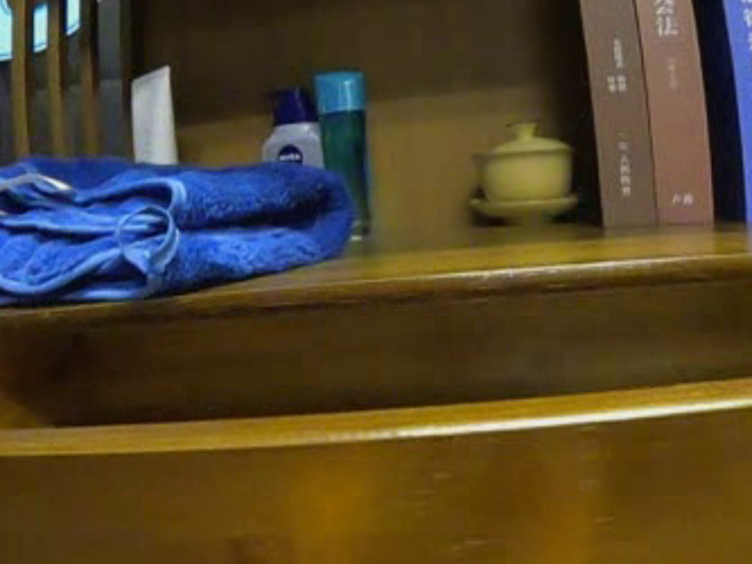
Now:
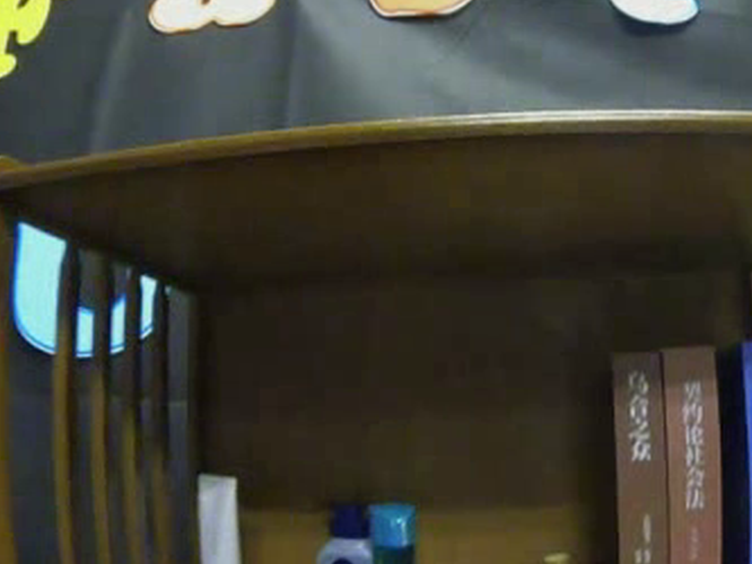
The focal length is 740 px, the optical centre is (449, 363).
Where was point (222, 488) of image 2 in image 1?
[154, 83]
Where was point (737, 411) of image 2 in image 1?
out of view
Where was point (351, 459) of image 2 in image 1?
[293, 58]
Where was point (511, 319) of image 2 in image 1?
out of view
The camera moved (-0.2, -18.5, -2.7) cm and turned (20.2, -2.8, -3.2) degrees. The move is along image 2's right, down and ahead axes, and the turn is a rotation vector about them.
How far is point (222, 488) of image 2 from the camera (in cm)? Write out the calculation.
In image 1: (154, 83)
Lens distortion: too large to triangulate
Estimated depth: about 59.1 cm
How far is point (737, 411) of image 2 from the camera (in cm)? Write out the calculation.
In image 1: out of view, so can't triangulate
Estimated depth: about 48.2 cm
